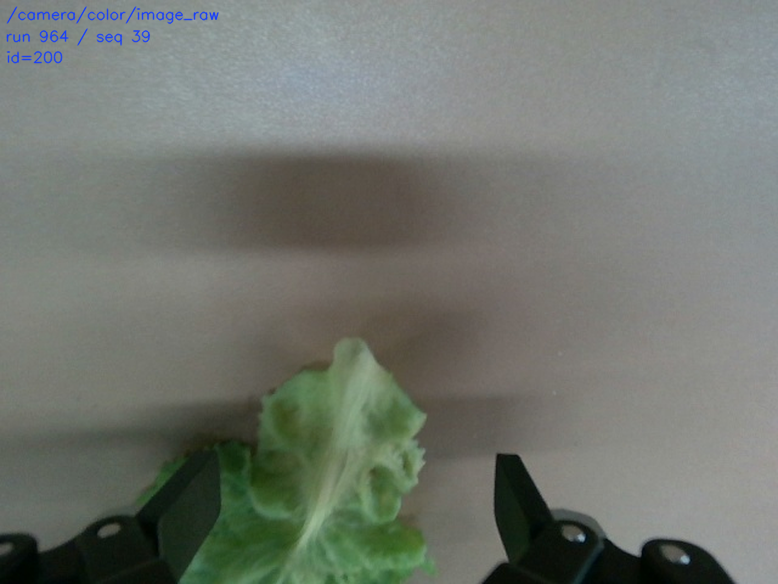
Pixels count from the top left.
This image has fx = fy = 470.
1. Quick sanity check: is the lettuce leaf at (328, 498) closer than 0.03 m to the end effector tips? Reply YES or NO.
YES
